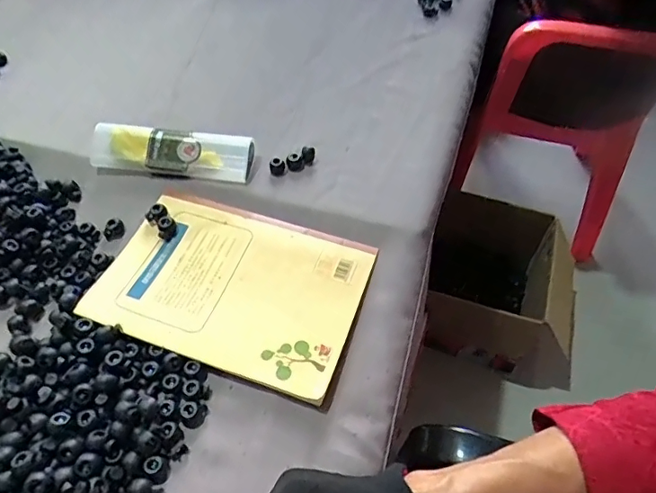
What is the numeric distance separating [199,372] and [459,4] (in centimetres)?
56.2

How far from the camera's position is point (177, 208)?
0.478 m

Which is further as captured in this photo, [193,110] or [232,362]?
[193,110]

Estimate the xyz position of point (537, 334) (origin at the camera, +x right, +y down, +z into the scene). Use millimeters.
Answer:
(331, 138, 825)

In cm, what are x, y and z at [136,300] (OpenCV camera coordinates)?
(-15.4, 4.4, 42.1)

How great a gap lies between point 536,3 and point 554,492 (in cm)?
71.0

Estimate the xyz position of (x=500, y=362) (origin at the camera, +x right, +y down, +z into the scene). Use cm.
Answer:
(29.9, 20.1, 91.1)

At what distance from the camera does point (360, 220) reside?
0.461 meters

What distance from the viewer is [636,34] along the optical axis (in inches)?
27.31

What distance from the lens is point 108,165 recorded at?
506mm

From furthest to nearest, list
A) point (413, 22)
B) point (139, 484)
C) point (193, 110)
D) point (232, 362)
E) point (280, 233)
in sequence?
point (413, 22), point (193, 110), point (280, 233), point (232, 362), point (139, 484)

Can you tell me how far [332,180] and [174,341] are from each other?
0.670ft

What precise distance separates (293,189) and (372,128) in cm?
11.1

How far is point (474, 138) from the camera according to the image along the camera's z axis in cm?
112.2

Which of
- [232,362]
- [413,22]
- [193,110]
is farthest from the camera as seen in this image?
[413,22]

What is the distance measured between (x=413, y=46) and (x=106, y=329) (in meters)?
0.469

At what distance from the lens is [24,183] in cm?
49.8

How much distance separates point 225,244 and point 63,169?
200 mm

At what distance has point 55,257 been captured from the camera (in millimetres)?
453

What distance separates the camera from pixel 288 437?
36.4cm

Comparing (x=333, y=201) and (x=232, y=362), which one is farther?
(x=333, y=201)

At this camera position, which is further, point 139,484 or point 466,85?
point 466,85

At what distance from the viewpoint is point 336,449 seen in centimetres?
35.7
